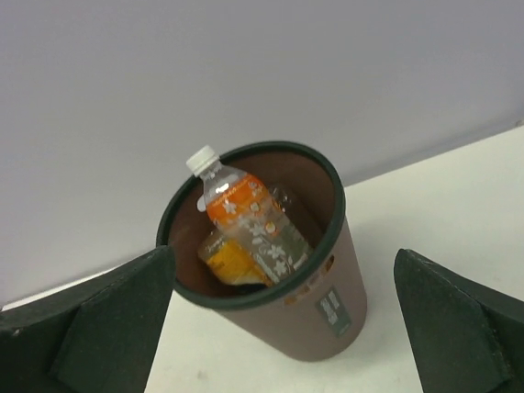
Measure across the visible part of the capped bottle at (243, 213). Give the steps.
Real size ≈ 6.1 cm
Opposite edges: (221, 231), (269, 193)
Size in pixels = sqrt((269 - 221)^2 + (231 - 193)^2) = 61 px
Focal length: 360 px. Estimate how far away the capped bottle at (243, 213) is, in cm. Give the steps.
Distance from the camera = focal length * real size / size in pixels = 360 * 6.1 / 61 = 36.0 cm
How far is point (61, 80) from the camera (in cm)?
44.5
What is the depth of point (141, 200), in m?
0.616
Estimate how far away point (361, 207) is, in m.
0.612
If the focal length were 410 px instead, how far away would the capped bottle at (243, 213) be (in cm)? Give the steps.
Distance from the camera = focal length * real size / size in pixels = 410 * 6.1 / 61 = 41.0 cm
